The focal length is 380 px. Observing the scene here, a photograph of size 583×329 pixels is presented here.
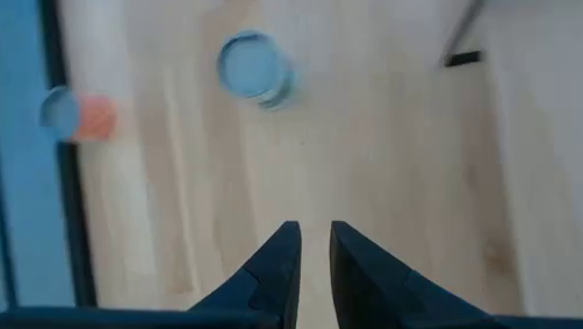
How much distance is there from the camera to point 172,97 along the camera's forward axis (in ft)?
1.549

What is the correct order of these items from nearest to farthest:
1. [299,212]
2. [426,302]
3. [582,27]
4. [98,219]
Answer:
[426,302] < [582,27] < [299,212] < [98,219]

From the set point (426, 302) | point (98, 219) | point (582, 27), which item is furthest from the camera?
point (98, 219)

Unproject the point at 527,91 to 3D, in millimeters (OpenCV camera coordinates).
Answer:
(151, -47, 244)

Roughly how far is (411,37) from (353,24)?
64 mm

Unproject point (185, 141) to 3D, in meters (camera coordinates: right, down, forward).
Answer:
(-0.133, -0.029, 0.467)

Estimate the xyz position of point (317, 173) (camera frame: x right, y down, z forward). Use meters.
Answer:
(0.029, 0.011, 0.427)

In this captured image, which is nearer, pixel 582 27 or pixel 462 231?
pixel 582 27

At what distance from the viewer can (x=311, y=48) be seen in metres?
0.431

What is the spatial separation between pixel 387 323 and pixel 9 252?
201.8 cm

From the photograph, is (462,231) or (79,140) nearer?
(462,231)

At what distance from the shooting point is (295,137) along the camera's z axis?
43.4 centimetres

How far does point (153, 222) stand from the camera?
0.476m

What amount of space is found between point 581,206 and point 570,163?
27 millimetres

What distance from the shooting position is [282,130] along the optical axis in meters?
0.437

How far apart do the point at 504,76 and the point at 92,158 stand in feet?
1.583

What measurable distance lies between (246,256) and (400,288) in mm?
396

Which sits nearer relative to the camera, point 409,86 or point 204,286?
point 409,86

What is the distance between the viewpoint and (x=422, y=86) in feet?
1.319

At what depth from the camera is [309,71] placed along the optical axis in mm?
431

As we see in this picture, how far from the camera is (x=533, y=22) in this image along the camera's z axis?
243mm

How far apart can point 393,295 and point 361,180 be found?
0.356 meters

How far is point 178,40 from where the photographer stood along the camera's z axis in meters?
0.471
